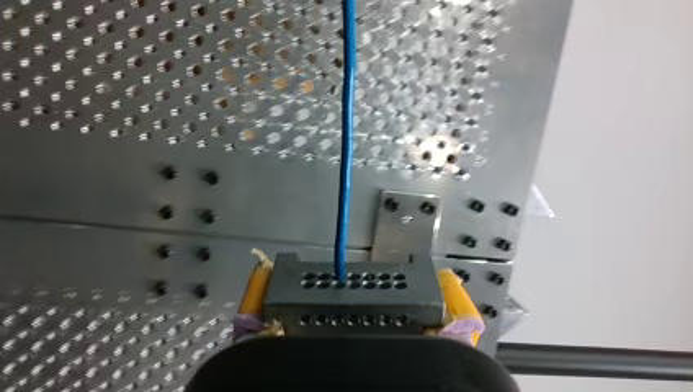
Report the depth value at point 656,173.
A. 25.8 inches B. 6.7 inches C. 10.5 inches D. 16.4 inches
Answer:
D
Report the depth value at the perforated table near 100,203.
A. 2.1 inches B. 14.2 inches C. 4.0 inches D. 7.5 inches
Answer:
B
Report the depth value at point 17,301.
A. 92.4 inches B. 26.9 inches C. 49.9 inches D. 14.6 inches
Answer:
D
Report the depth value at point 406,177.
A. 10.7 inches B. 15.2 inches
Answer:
B
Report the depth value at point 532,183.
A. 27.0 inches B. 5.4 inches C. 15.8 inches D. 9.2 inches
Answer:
C
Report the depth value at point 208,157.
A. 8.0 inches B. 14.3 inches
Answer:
B
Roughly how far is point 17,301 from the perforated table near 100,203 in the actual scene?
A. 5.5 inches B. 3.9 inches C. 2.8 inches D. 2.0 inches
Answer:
B
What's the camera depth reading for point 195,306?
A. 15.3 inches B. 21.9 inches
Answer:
A
